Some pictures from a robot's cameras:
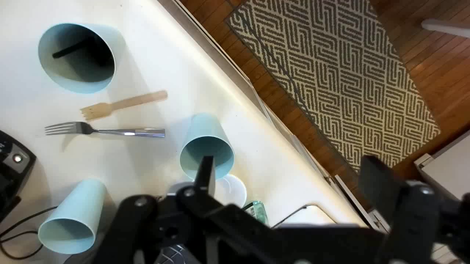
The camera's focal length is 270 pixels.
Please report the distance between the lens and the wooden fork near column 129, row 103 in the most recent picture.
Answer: That's 0.50 meters.
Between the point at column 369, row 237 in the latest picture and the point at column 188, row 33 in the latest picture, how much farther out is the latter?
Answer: Approximately 0.40 meters.
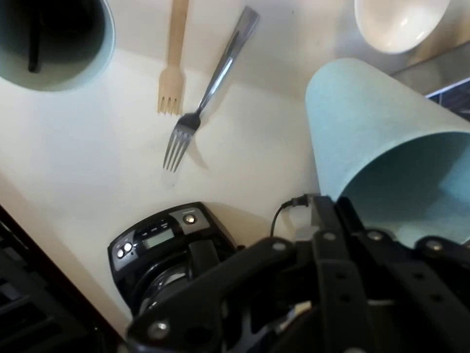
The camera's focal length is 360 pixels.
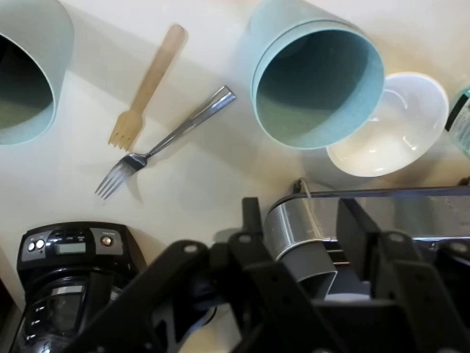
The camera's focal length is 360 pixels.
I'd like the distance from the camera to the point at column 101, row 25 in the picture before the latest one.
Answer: Roughly 0.30 meters from the viewpoint.
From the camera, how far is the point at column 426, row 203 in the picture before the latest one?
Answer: I'd say 0.21 meters.
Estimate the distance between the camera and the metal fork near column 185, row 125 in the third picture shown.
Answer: Somewhere near 0.41 meters.
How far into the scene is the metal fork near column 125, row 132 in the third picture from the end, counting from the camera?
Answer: 0.52 meters.
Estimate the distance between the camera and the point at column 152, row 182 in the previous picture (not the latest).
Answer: Roughly 0.47 meters.
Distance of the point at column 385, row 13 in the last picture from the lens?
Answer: I'd say 0.36 meters.
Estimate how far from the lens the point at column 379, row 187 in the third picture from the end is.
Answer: Approximately 0.14 meters.
